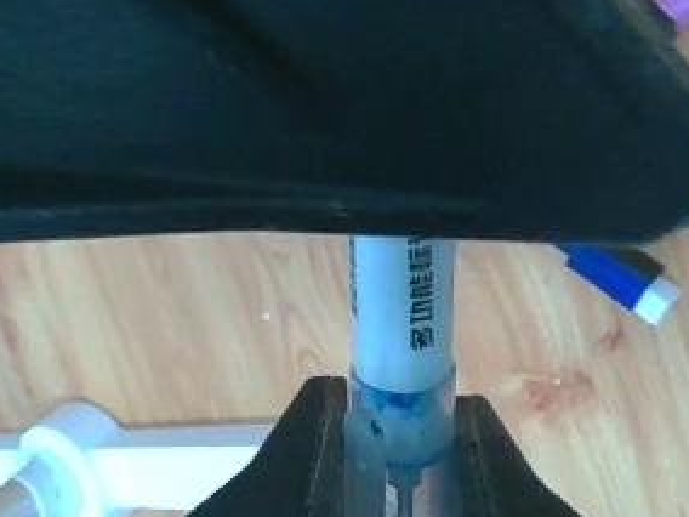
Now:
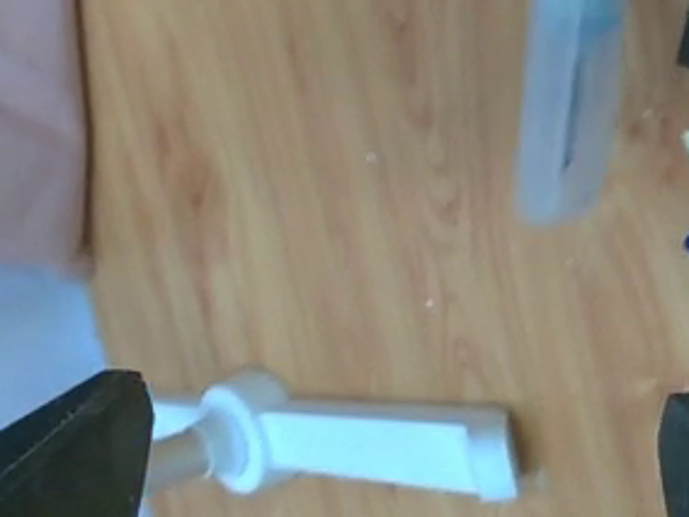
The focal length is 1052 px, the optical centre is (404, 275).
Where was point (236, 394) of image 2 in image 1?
[60, 431]
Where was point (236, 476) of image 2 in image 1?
out of view
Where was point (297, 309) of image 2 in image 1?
[117, 333]
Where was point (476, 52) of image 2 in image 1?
hidden
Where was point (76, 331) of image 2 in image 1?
out of view
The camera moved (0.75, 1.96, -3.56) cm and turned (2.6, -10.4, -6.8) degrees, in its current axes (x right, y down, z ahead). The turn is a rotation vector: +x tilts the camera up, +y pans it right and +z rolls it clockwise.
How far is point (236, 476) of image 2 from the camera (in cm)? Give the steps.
Match in image 1: out of view, so can't triangulate
Depth ~ 52.3 cm
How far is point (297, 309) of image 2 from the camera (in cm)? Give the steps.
Match in image 1: (117, 333)
Lens distortion: small
Without the rotation = (117, 333) rotated by (-2.6, 10.4, 6.8) degrees = (306, 356)
Parallax in y = 356 - 309 = 47 px
Pixels from centre = 356 - 275 = 81 px
Depth = (focal length * move down - pixels from centre * move ahead) / parallax = (1052 * 1.96 - 81 * (-3.56)) / 47 = (2061.92 - (-288.36)) / 47 = 2350.28 / 47 = 50.0 cm
